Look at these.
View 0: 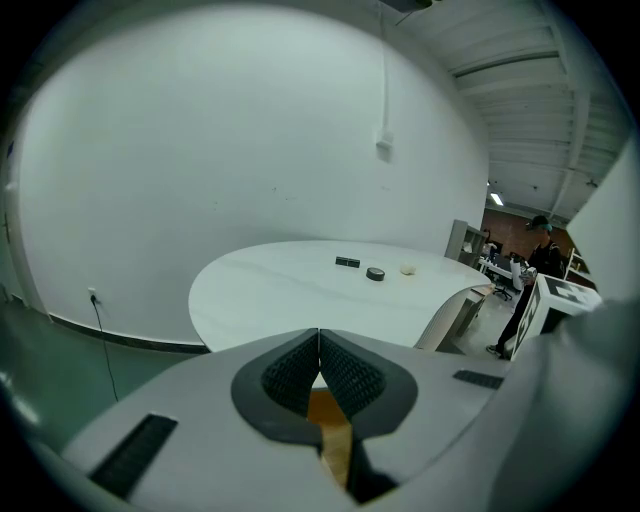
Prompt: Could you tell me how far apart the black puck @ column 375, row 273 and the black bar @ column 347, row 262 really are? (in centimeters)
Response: 9.9 centimeters

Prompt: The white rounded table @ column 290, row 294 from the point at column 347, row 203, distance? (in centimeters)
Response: 59.7 centimeters

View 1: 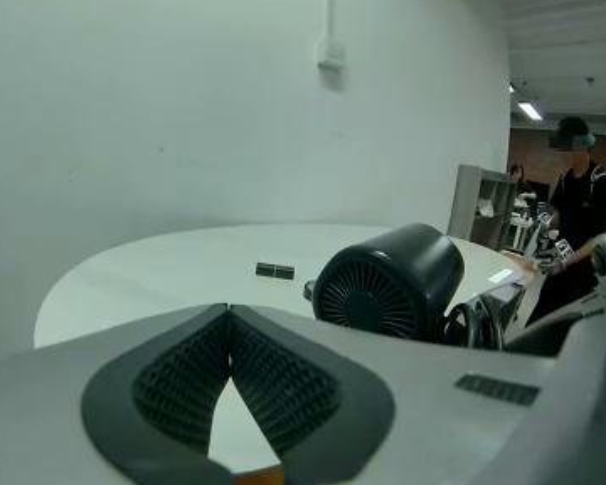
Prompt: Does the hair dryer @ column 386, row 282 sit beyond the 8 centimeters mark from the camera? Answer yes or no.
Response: yes

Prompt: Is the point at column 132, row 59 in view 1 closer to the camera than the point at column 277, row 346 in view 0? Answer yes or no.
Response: no

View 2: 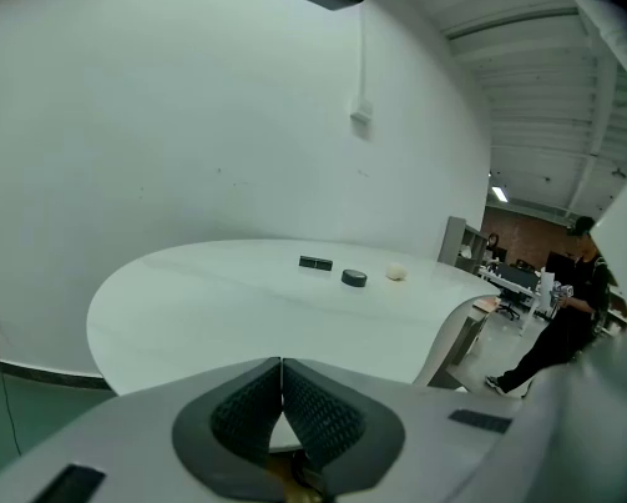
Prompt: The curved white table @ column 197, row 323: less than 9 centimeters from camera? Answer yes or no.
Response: no

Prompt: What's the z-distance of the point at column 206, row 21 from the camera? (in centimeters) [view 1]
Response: 49.6 centimeters

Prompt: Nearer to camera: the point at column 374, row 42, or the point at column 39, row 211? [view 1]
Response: the point at column 39, row 211

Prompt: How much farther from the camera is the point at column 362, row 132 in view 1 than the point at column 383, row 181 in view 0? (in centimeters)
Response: 16.1 centimeters

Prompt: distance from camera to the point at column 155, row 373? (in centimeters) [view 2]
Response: 10.4 centimeters

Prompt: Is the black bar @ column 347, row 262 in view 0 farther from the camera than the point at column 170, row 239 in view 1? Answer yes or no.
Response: no

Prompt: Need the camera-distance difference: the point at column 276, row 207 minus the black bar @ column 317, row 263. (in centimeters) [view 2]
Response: 22.4 centimeters

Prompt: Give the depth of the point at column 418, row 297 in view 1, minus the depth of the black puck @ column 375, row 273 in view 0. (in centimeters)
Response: -26.7 centimeters

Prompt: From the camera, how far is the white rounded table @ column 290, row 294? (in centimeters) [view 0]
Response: 28.9 centimeters

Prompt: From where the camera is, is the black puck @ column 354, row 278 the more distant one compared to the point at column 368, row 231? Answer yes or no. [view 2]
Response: no

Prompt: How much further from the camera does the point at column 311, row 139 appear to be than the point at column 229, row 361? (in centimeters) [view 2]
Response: 52.1 centimeters

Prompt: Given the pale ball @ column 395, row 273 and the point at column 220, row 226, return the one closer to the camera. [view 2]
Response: the pale ball @ column 395, row 273

